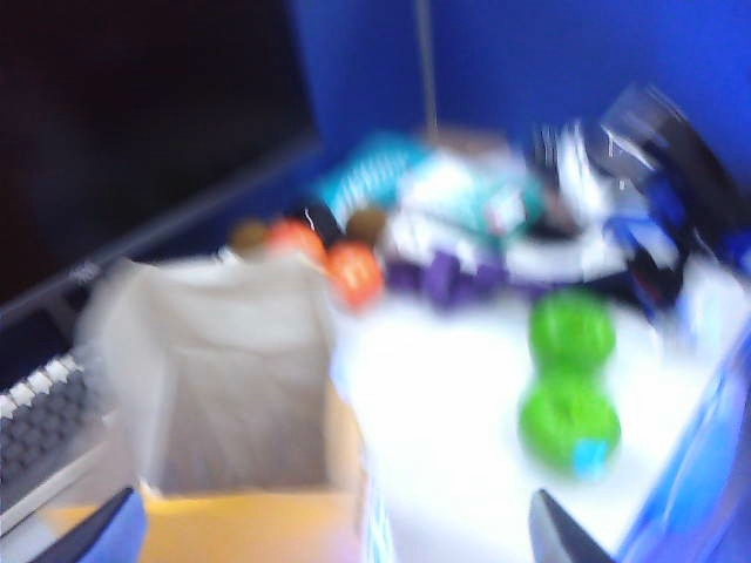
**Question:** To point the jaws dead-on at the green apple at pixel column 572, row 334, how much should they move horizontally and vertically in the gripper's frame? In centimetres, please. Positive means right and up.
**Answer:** [17.9, -20.4]

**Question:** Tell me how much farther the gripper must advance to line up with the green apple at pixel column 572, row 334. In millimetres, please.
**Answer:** 348

